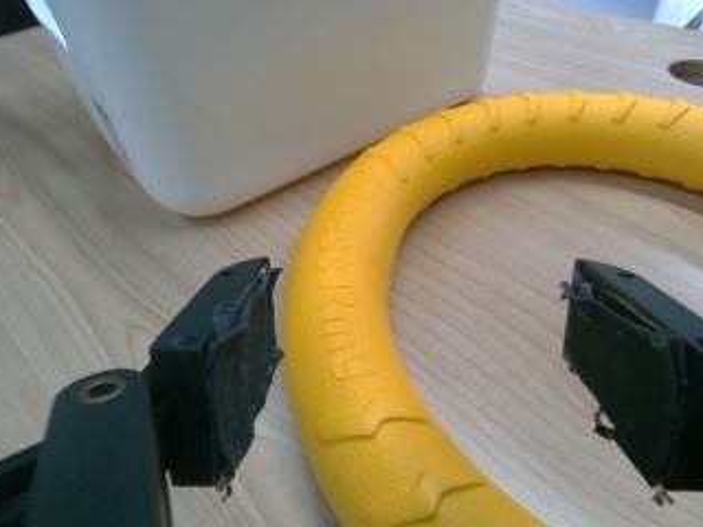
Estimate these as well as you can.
Question: I'd like to know the distance between point [280, 135] and point [97, 369]. Answer in inches.
Answer: 5.5

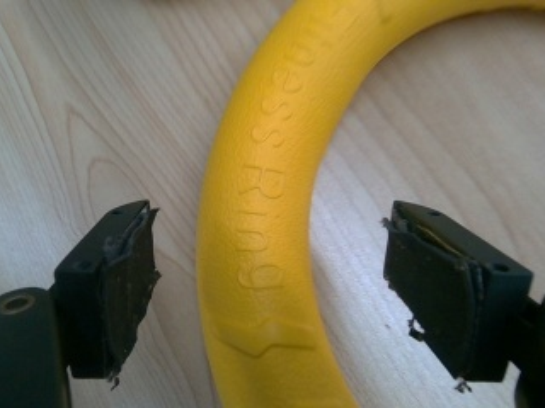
Question: I'd like to know the distance between point [196, 187] and point [349, 33]. Answer in inches.
Answer: 3.4

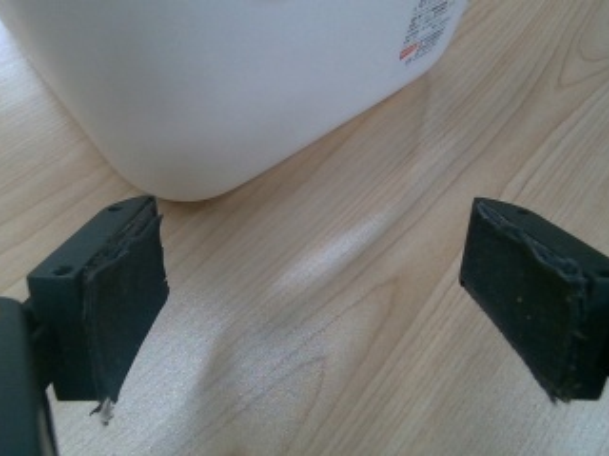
Question: I'd like to know the distance between point [585, 120] and point [191, 249]. Answer in inches.
Answer: 7.5

